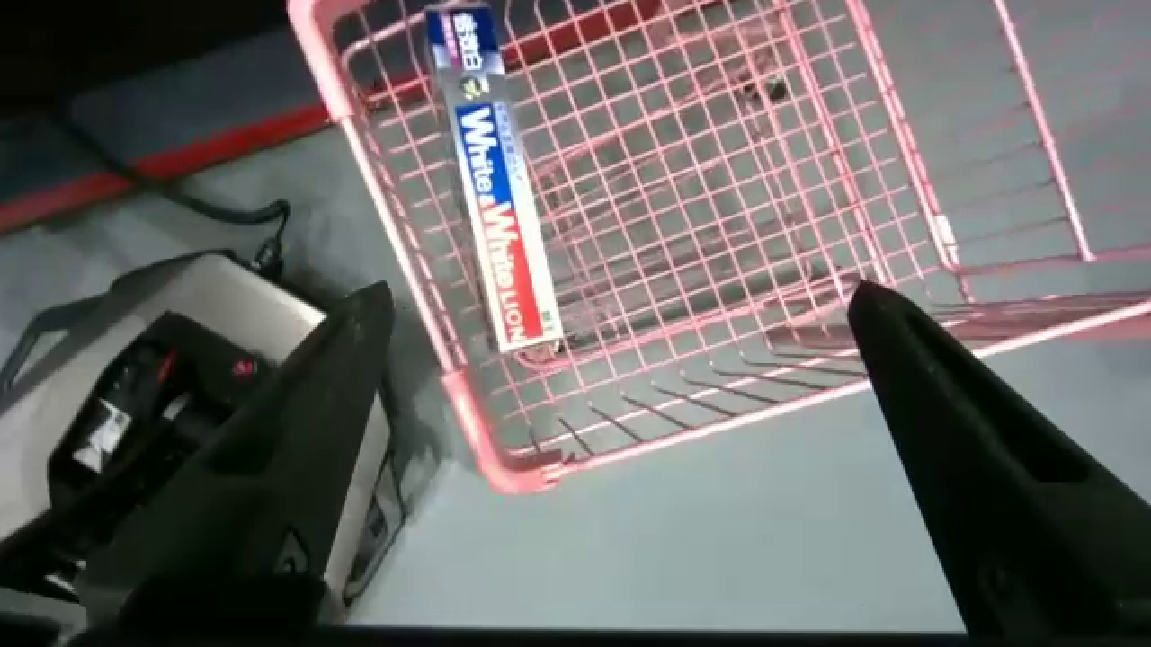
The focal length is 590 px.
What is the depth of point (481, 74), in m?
0.416
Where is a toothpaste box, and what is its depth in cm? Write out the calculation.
Location: (464, 62)
Edge pixels: (460, 182), (525, 168)
Size in the image = sqrt((525 - 460)^2 + (182 - 168)^2) = 66 px
Physical size: about 4.7 cm
Distance from the camera = focal length * physical size / size in the image = 590 * 4.7 / 66 = 42.0 cm
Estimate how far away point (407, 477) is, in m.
1.048
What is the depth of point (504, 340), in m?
0.401
